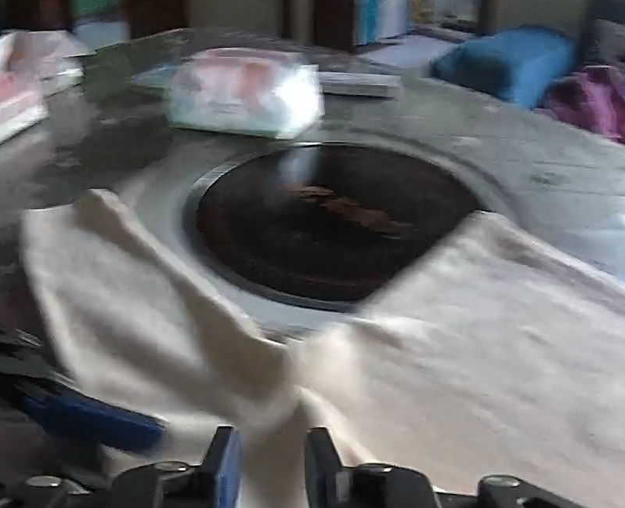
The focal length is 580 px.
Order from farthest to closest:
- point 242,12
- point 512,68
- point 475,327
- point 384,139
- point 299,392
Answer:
point 242,12
point 512,68
point 384,139
point 475,327
point 299,392

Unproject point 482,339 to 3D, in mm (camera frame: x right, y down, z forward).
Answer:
(94, 46, 309)

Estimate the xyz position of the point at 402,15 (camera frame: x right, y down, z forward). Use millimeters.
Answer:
(601, -1561, 3567)

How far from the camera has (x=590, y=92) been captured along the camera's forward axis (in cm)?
139.3

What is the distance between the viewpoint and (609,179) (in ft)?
1.660

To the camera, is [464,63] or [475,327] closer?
[475,327]

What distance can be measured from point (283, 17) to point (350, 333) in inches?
100.39

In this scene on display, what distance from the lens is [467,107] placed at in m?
0.639

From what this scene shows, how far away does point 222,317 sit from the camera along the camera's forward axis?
12.16 inches

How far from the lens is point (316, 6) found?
2472mm

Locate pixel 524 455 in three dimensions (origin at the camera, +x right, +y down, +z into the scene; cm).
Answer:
(9.8, 9.0, 24.4)

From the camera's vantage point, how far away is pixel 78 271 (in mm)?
351

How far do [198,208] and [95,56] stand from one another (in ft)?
1.683

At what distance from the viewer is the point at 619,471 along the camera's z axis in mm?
233

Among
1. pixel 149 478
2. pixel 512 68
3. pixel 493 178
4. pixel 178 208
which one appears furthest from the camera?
pixel 512 68

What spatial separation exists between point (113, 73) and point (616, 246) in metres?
0.630

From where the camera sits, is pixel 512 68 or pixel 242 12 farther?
pixel 242 12

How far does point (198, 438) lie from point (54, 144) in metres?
0.403

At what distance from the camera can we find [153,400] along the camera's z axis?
10.59 inches

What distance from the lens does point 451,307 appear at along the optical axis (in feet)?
1.090

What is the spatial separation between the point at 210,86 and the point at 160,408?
1.141ft

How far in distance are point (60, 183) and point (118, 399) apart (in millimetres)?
265
